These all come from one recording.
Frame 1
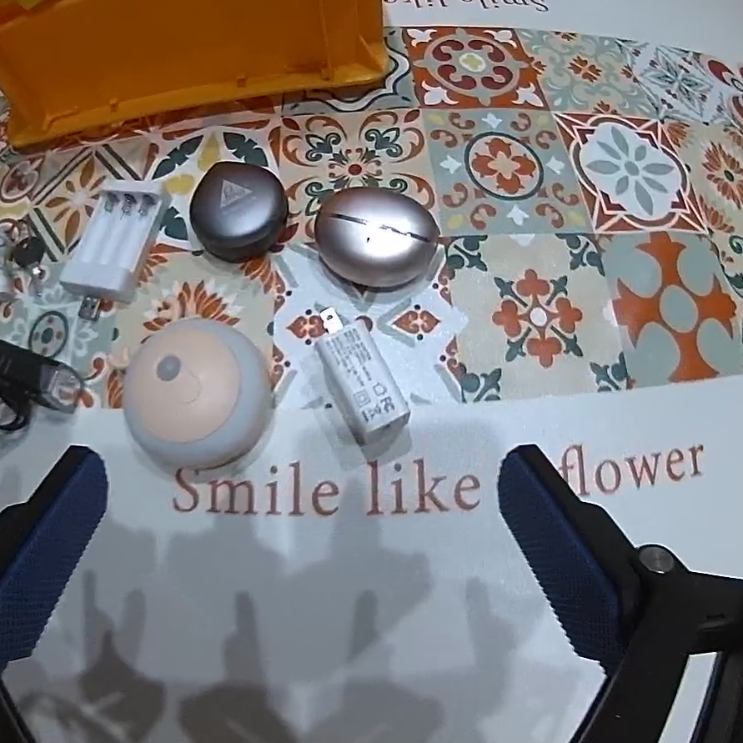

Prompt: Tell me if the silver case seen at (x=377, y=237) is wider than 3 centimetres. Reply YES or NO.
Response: YES.

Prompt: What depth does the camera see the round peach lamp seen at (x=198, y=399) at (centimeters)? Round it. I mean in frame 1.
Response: Approximately 22 centimetres.

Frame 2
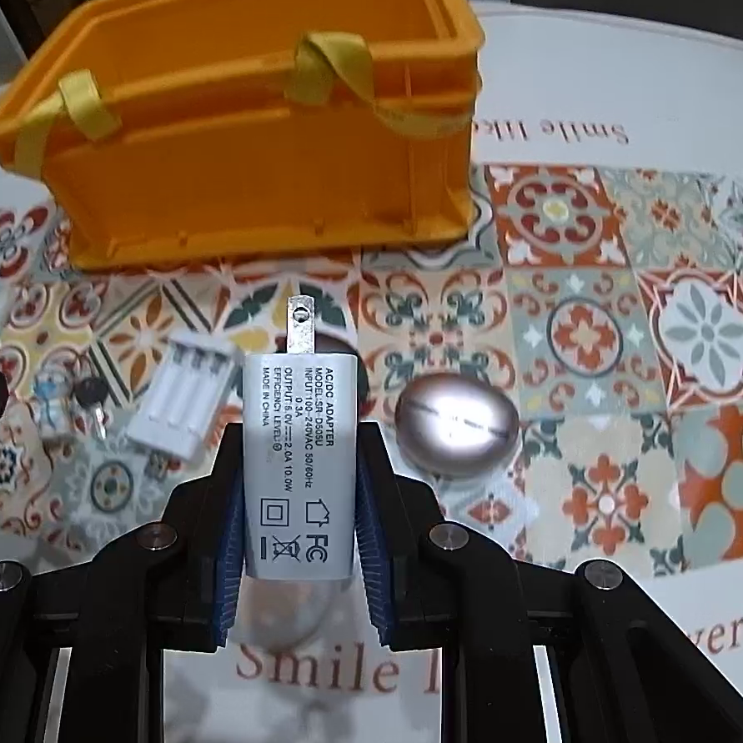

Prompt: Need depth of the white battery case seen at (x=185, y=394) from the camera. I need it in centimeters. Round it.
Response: Approximately 30 centimetres.

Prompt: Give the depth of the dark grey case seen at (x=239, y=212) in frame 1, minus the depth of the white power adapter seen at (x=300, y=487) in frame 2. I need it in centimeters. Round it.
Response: 17 centimetres.

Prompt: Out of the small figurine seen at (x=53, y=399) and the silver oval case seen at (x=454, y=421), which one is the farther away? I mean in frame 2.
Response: The small figurine.

